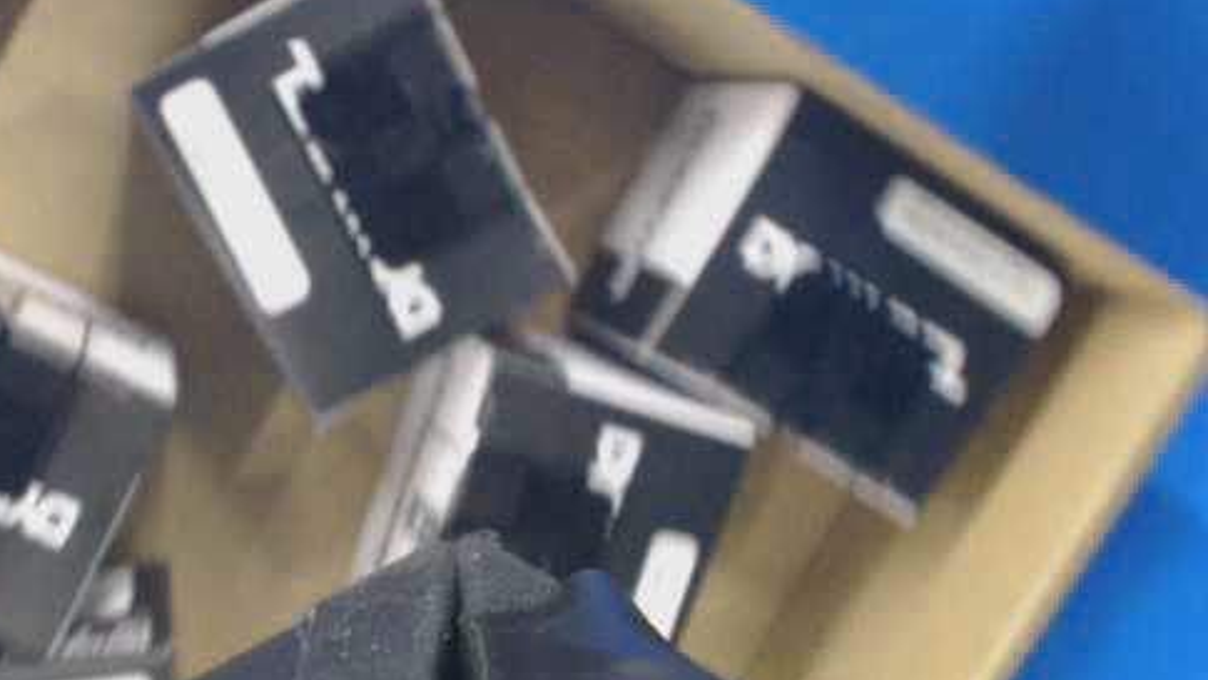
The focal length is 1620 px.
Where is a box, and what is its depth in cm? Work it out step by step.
Location: (349, 173)
Opposite edges: (262, 0), (436, 350)
Size in pixels = √((436 - 262)² + (350 - 0)²) = 391 px
Actual size ≈ 5.8 cm
Distance = focal length × actual size / size in pixels = 1620 × 5.8 / 391 = 24.0 cm
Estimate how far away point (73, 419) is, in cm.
25.3
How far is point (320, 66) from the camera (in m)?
0.240
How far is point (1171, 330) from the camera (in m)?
0.264
